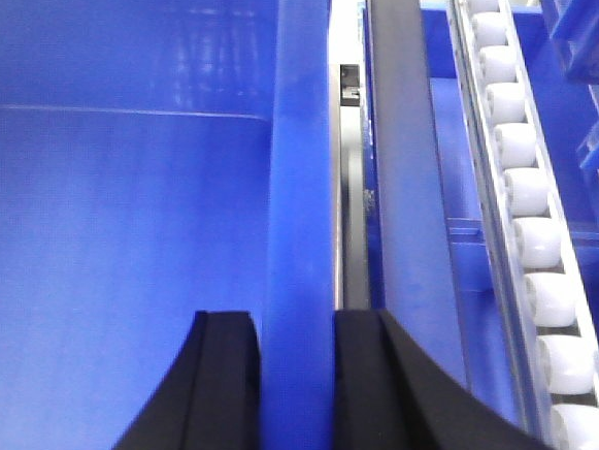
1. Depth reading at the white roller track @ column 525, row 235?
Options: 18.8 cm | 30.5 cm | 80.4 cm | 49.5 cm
30.5 cm
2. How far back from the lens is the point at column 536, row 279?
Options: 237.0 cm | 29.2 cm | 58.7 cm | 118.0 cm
29.2 cm
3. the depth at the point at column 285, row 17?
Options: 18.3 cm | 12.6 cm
18.3 cm
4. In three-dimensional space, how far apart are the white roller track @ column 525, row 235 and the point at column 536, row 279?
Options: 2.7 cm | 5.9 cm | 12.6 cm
2.7 cm
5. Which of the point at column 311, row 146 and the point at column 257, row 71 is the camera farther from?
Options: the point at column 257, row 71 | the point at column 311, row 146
the point at column 257, row 71
